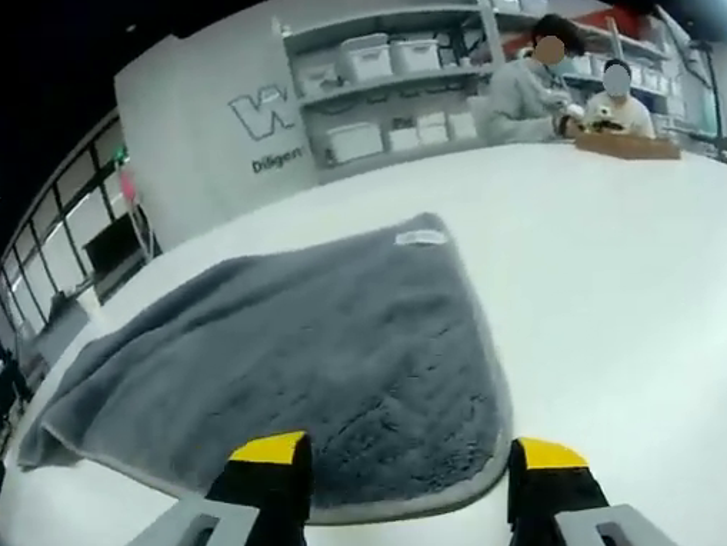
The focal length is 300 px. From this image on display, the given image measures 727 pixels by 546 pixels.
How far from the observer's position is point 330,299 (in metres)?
0.26

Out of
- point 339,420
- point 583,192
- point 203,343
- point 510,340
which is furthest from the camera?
point 583,192

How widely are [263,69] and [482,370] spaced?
9.462 feet

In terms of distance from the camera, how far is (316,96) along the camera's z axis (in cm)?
177.2

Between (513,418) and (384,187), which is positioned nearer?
(513,418)

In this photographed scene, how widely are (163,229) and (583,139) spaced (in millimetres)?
3034

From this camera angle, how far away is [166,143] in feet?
6.90

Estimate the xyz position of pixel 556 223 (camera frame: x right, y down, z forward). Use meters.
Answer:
(0.219, -0.062, 0.294)

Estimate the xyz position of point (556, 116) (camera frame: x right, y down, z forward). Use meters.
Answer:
(0.724, -0.646, 0.893)

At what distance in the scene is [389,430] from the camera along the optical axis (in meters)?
0.13

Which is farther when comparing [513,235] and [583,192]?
[583,192]

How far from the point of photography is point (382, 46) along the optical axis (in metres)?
1.62

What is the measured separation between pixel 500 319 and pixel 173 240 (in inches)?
115.66

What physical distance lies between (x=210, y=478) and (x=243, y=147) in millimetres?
2744

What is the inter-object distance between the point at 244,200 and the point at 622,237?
2.76 m

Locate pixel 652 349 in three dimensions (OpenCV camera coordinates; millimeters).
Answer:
(171, 41, 114)

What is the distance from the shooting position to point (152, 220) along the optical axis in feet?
7.48

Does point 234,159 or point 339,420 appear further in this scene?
point 234,159

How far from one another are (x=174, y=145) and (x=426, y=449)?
294.6 cm

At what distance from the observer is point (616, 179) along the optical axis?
0.40 m

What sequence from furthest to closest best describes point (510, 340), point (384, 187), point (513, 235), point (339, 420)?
point (384, 187) > point (513, 235) > point (510, 340) > point (339, 420)

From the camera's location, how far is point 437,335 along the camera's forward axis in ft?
0.59

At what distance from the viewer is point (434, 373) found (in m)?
0.15
